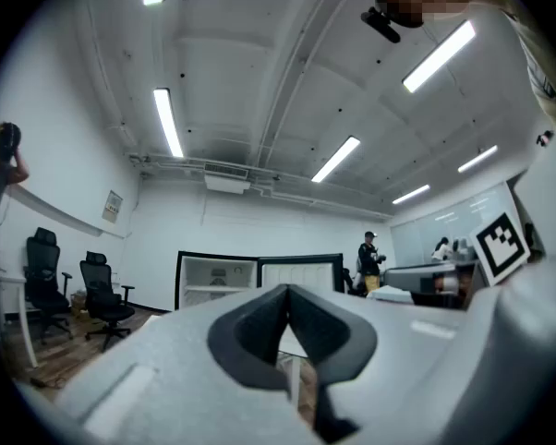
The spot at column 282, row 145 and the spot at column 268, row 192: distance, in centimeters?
115.3 centimeters

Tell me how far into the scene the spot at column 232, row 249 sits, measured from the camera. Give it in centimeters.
311.1 centimeters

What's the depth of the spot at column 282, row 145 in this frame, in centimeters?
282.2 centimeters

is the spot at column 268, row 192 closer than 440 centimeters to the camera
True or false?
True

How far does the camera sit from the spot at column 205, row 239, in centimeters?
297.6 centimeters

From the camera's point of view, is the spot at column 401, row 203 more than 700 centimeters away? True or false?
False

